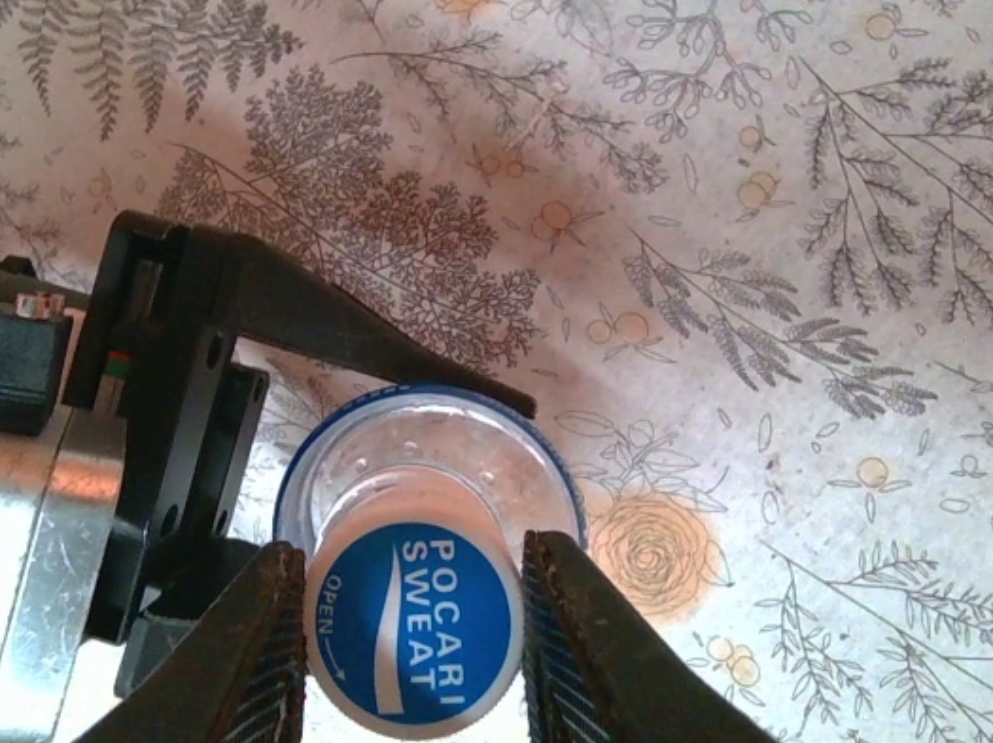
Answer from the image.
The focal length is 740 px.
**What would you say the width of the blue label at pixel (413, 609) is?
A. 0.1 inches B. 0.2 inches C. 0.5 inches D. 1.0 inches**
D

